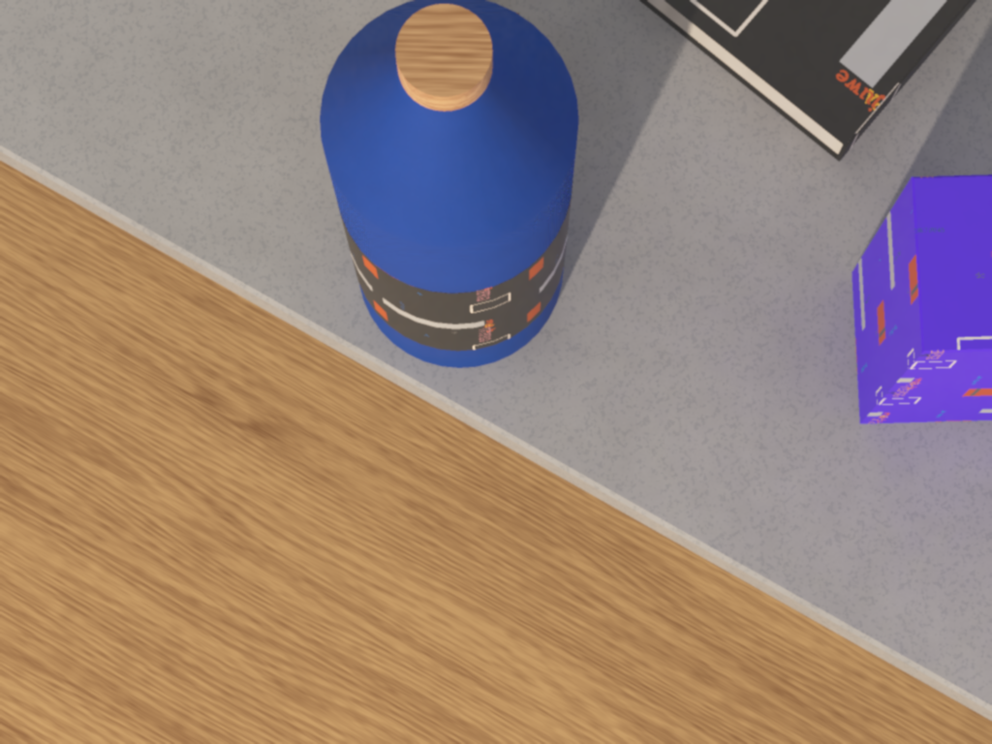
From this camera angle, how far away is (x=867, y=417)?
1069 mm

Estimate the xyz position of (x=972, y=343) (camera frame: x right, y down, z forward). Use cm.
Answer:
(17.1, -1.0, 92.6)

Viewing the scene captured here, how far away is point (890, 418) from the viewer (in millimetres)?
1076

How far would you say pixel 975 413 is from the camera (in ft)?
3.50

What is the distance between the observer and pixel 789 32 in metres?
1.09

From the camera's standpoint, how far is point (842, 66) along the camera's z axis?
1090 mm

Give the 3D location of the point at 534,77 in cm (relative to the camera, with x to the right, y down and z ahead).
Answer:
(1.3, -9.7, 84.6)

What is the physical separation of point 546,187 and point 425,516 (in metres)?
0.86

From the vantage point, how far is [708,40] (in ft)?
3.62

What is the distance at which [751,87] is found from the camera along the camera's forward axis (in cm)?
111.3

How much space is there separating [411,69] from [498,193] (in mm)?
71

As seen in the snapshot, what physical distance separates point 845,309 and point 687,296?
0.222ft

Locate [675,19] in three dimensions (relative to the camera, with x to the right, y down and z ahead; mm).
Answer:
(78, -153, 1114)

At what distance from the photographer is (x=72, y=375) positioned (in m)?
1.73

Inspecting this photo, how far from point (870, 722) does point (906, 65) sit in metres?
0.70

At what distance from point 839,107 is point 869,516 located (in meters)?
0.17

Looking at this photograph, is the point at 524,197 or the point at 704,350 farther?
the point at 704,350

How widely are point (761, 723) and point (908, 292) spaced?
0.78m

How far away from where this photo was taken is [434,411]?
1720 mm

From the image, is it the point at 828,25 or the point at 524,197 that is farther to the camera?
the point at 828,25
